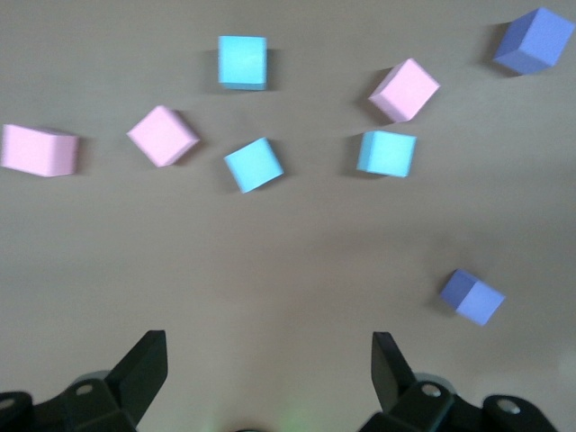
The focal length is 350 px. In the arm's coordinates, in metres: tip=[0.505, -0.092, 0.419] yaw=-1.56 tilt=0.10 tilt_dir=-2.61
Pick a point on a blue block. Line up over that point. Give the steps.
Blue block: pixel (240, 53)
Going straight down, the gripper lands at: (272, 214)
Offset right in the picture ≈ -0.036 m
Offset up in the picture ≈ 0.234 m
Picture right, in the arm's axes = (cos(yaw), sin(yaw)) = (cos(-1.56), sin(-1.56)) = (0.011, -1.000)
Picture up, in the arm's axes = (-sin(yaw), cos(yaw)) = (1.000, 0.011)
Move = offset right * picture right + offset up * picture up = -0.036 * (0.011, -1.000) + 0.234 * (1.000, 0.011) = (0.234, 0.039) m
New position = tip + move = (0.505, -0.092) + (0.234, 0.039) = (0.739, -0.053) m
Length of the move = sqrt(0.234^2 + 0.039^2) = 0.237 m
Lined up already (within 0.02 m)? 0.237 >= 0.02, so no
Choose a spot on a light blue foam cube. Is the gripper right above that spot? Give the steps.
Light blue foam cube: pixel (387, 152)
Going straight down, the gripper lands at: (272, 214)
Offset right in the picture ≈ 0.172 m
Offset up in the picture ≈ 0.096 m
Picture right, in the arm's axes = (cos(yaw), sin(yaw)) = (cos(-1.56), sin(-1.56)) = (0.011, -1.000)
Picture up, in the arm's axes = (-sin(yaw), cos(yaw)) = (1.000, 0.011)
Move = offset right * picture right + offset up * picture up = 0.172 * (0.011, -1.000) + 0.096 * (1.000, 0.011) = (0.098, -0.171) m
New position = tip + move = (0.505, -0.092) + (0.098, -0.171) = (0.603, -0.263) m
Length of the move = sqrt(0.098^2 + (-0.171)^2) = 0.197 m
Lined up (within 0.02 m)? 0.197 >= 0.02, so no
